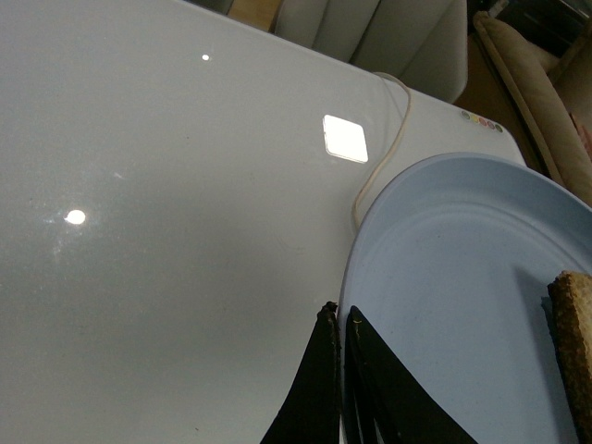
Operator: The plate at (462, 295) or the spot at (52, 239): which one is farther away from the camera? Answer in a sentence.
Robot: It's the spot at (52, 239).
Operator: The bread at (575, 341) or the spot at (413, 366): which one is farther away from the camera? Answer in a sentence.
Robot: It's the bread at (575, 341).
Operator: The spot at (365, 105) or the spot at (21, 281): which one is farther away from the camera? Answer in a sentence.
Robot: It's the spot at (365, 105).
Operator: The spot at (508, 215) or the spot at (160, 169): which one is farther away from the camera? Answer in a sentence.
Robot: It's the spot at (160, 169).
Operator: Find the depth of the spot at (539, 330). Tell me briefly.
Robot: 15.2 centimeters or so.
